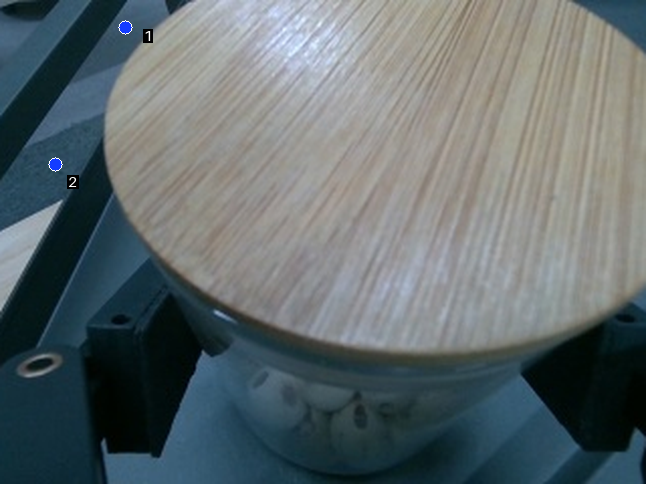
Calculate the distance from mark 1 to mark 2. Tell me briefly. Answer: Just about 0.7 metres.
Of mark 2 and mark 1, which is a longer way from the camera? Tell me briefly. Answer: Farther: mark 1
